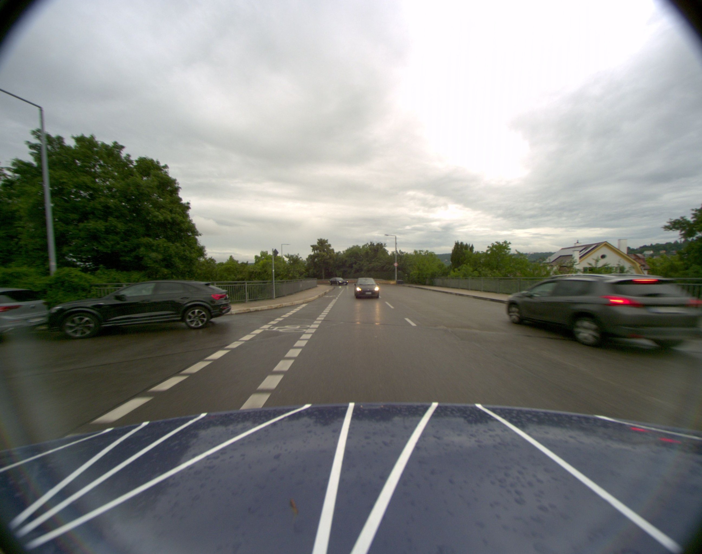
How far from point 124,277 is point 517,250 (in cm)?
3739

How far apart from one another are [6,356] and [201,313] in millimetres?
3882

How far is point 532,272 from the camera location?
28362mm

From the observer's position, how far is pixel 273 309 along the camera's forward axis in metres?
12.7

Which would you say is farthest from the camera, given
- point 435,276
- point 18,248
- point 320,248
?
point 320,248

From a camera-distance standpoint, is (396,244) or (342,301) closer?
(342,301)

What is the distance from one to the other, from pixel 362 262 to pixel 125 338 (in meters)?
50.3

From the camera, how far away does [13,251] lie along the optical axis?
11521 mm

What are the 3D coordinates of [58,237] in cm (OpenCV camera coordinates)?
(-1251, -181, 1049)

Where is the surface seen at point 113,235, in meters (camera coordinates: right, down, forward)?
(-11.00, -2.05, 11.35)

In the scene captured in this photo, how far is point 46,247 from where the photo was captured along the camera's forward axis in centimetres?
1083

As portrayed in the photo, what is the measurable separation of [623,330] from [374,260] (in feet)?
163

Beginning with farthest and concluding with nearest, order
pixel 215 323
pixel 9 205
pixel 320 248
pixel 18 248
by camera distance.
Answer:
pixel 320 248 > pixel 18 248 > pixel 9 205 > pixel 215 323

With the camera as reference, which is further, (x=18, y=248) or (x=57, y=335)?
(x=18, y=248)

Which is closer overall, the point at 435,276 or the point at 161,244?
the point at 161,244

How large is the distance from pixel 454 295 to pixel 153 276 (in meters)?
19.9

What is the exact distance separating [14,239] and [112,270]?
452cm

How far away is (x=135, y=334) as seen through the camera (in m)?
7.81

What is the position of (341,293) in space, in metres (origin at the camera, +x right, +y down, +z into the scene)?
(-1.01, 1.35, 23.48)

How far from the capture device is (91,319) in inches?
273

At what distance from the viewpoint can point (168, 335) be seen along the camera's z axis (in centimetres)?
754

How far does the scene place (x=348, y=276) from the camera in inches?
2302

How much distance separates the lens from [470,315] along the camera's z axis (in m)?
10.3
